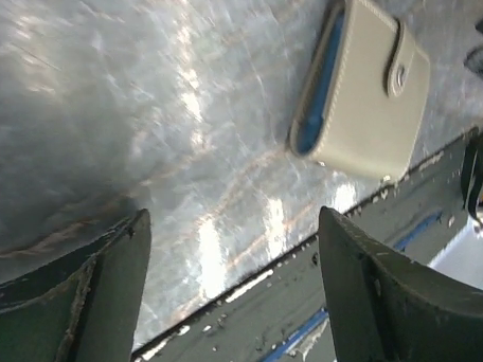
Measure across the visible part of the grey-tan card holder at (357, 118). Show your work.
Physical size ≈ 7.9 cm
Edge pixels: (342, 171), (390, 17)
Apparent size = sqrt((390 - 342)^2 + (171 - 17)^2) = 161 px
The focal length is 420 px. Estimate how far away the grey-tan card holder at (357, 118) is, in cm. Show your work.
Distance = focal length * physical size / apparent size = 420 * 7.9 / 161 = 20.6 cm
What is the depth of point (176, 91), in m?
0.147
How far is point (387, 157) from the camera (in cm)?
23.6
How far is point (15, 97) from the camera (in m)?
0.112
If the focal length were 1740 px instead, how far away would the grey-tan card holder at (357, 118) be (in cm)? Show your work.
Distance = focal length * physical size / apparent size = 1740 * 7.9 / 161 = 85.4 cm
